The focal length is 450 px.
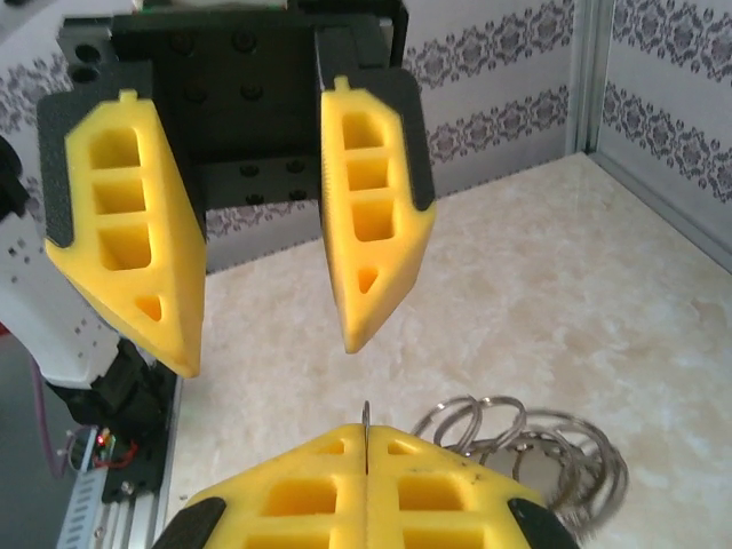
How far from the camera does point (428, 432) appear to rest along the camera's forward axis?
486 millimetres

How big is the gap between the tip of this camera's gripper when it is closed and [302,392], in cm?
48.9

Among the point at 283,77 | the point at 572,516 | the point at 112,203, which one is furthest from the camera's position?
the point at 572,516

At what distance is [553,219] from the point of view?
26.40 inches

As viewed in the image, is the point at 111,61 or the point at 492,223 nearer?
the point at 111,61

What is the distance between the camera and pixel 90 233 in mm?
99

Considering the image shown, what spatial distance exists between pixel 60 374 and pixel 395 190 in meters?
0.474

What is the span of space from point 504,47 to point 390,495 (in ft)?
2.474

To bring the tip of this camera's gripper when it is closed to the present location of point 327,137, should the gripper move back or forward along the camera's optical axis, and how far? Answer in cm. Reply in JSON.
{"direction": "forward", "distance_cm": 1.9}

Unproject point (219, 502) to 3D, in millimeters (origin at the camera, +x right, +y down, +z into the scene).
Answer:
(-21, 31, 63)

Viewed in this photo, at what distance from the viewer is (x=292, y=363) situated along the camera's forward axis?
60.1cm

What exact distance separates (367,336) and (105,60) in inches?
3.99

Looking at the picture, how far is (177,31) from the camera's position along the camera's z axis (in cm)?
11.6

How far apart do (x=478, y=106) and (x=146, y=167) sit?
0.720m

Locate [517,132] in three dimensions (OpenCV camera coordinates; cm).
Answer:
(26.3, -25.6, 78.1)

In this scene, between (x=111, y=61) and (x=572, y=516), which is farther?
(x=572, y=516)

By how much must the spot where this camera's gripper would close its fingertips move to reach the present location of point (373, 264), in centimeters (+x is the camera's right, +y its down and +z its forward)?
(0.1, -3.9, 1.3)

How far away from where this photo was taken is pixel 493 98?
73.0 cm

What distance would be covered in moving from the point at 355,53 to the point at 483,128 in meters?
0.702

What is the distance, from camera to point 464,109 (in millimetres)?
732

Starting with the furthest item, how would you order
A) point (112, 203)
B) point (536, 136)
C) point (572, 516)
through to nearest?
point (536, 136), point (572, 516), point (112, 203)

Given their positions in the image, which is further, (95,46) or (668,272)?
(668,272)

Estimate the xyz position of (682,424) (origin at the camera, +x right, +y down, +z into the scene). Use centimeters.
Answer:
(30.4, 14.0, 42.8)

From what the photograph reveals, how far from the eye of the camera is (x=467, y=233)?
695 millimetres

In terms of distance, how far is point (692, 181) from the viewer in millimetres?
599

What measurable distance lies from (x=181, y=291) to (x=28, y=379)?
2.620 feet

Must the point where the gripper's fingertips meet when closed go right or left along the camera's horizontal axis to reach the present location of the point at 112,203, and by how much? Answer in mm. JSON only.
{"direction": "left", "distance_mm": 61}
